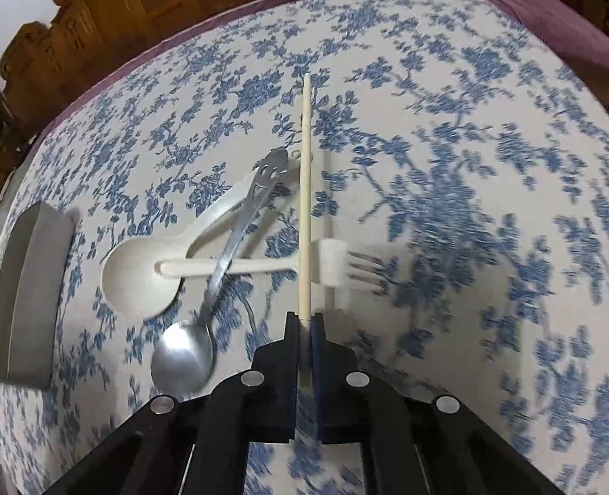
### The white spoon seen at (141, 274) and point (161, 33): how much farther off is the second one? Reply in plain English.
658mm more distance.

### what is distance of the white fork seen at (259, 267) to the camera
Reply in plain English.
The depth is 166mm.

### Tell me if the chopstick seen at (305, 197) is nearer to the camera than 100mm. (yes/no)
No.

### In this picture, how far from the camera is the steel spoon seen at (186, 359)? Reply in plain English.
160mm from the camera.

